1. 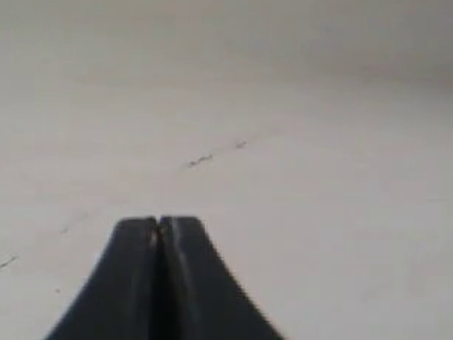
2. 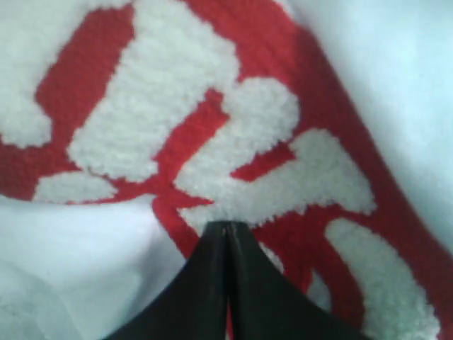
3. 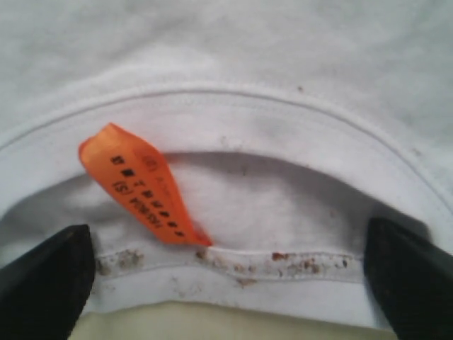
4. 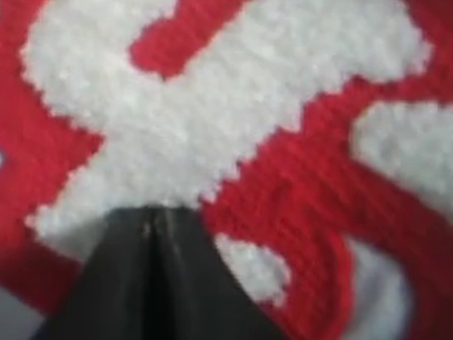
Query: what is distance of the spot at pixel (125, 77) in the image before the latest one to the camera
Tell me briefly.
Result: Close to 111 millimeters.
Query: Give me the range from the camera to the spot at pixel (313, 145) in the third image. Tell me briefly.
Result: That's 113 millimeters.
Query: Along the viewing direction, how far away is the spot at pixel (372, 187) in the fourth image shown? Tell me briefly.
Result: It's roughly 114 millimeters from the lens.
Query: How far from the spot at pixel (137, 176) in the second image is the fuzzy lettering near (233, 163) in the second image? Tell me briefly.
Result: I get 30 millimeters.
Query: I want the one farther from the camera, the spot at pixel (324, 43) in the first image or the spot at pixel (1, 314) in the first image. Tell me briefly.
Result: The spot at pixel (324, 43) in the first image is more distant.
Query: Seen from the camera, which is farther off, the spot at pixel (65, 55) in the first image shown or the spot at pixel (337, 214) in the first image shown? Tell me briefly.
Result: The spot at pixel (65, 55) in the first image shown, by depth.
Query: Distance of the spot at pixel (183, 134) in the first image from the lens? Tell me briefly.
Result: Roughly 378 millimeters from the viewpoint.
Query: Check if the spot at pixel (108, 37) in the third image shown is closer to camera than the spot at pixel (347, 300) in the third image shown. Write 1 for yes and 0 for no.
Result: 1
